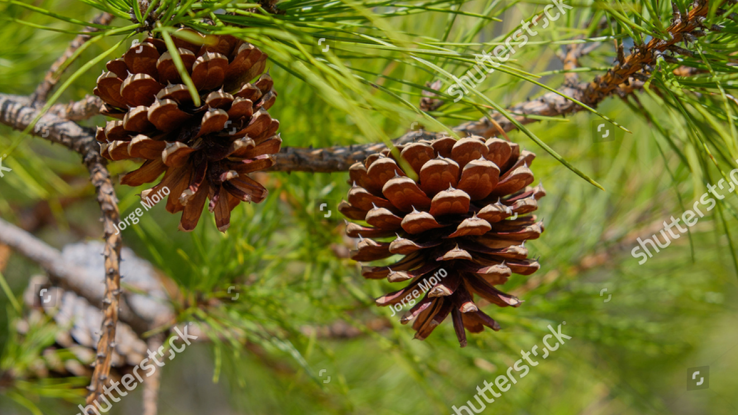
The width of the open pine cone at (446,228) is 6.6 centimeters.
